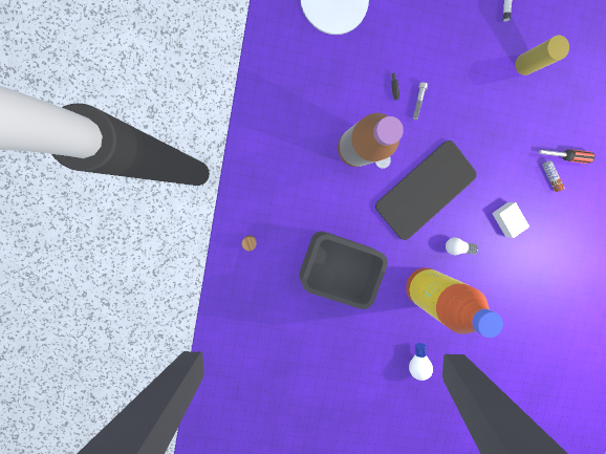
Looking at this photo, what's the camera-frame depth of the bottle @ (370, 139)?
0.428m.
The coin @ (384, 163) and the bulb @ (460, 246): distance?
0.175m.
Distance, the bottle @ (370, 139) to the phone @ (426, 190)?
0.184m.
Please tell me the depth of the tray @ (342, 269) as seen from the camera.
0.570m.
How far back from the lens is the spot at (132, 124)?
1.302m.
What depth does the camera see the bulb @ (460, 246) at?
0.561m.
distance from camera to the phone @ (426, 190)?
0.567m.
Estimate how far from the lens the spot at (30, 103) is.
0.345m.
